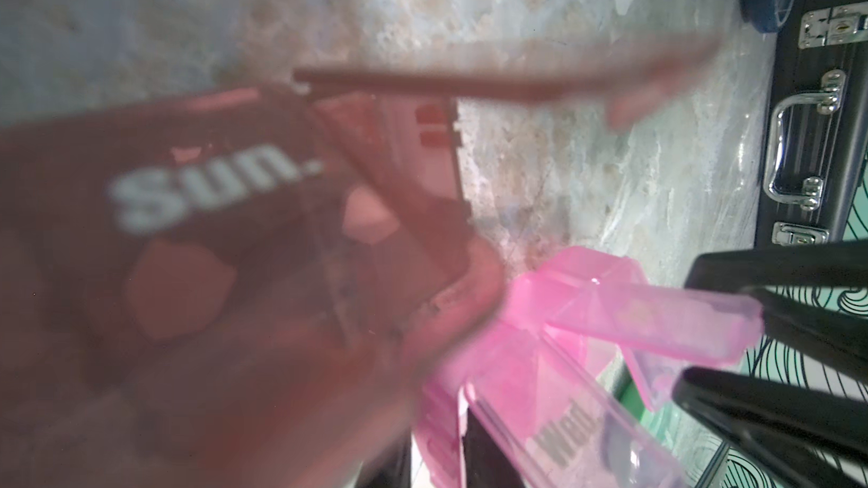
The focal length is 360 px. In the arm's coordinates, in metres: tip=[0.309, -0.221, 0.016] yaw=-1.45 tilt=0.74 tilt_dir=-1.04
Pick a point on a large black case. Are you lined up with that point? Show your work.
Large black case: pixel (833, 46)
Where the gripper would land if it went straight down: (436, 415)
Offset right in the picture ~ 0.392 m
Offset up in the picture ~ 0.135 m
Picture right, in the arm's axes = (cos(yaw), sin(yaw)) = (cos(-1.45), sin(-1.45)) = (0.121, -0.993)
Picture up, in the arm's axes = (-sin(yaw), cos(yaw)) = (0.993, 0.121)
Move = offset right * picture right + offset up * picture up = 0.392 * (0.121, -0.993) + 0.135 * (0.993, 0.121) = (0.181, -0.373) m
Goal = tip + move = (0.309, -0.221) + (0.181, -0.373) = (0.490, -0.594) m
Distance to move = sqrt(0.181**2 + (-0.373)**2) = 0.415 m
Lined up (within 0.02 m)? 0.415 >= 0.02, so no
